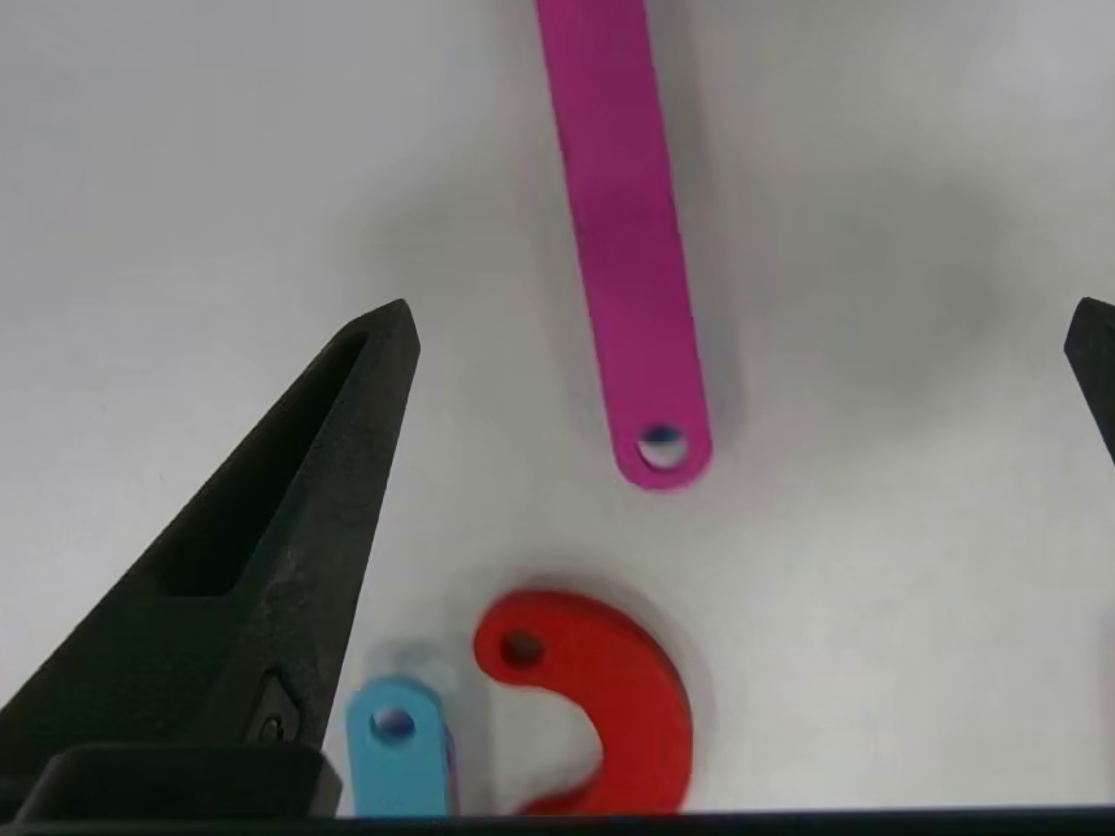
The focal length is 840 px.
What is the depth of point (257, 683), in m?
0.07
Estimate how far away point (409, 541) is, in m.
0.18
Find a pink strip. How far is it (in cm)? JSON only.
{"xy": [644, 383], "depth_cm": 16.3}
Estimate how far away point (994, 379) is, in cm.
17.5
